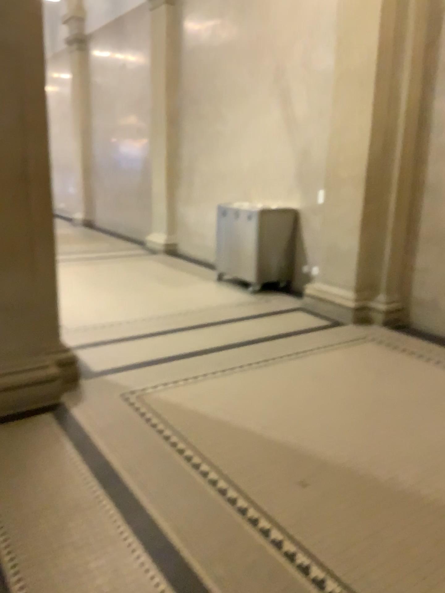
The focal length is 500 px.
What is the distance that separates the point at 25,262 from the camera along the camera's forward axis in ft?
10.1

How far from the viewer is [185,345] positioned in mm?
4184

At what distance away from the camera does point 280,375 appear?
11.9 ft

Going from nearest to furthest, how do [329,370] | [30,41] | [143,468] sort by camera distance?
[143,468] < [30,41] < [329,370]

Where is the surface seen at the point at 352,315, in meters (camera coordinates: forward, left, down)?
(4.88, -1.27, 0.24)

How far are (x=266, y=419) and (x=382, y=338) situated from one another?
1866 millimetres

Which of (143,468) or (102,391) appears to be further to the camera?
(102,391)

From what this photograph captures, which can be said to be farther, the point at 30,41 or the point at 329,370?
the point at 329,370

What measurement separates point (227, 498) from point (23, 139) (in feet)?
7.63

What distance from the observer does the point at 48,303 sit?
10.5 feet

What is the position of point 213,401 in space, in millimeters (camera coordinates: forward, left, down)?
(3191, 53, 705)

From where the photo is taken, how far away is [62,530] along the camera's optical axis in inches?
80.9

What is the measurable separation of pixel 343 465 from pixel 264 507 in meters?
0.53

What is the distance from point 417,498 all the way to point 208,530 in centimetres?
97

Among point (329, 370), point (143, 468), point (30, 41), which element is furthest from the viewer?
point (329, 370)

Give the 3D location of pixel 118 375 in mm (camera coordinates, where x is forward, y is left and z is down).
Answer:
(3572, 736, 608)

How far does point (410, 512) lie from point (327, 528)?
40 cm

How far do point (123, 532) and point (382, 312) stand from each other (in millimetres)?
3423

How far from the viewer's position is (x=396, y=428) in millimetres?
2879

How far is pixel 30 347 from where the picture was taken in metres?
3.15

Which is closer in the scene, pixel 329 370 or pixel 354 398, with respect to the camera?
pixel 354 398

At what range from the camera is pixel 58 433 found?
280cm

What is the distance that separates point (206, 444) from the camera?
2689 millimetres
